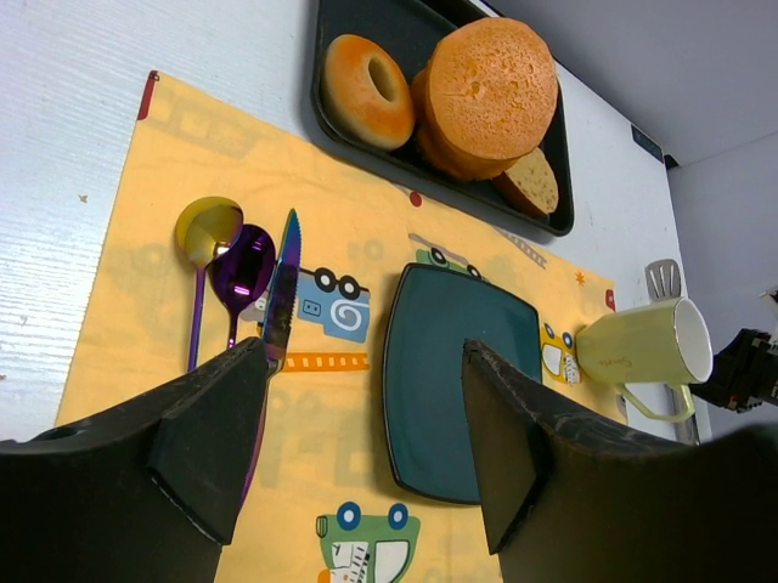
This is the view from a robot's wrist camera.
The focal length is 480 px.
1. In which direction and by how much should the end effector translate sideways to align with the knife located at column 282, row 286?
6.3 centimetres to the left
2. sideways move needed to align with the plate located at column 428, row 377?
4.2 centimetres to the right
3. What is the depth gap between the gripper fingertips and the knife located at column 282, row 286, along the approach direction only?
13.2 centimetres
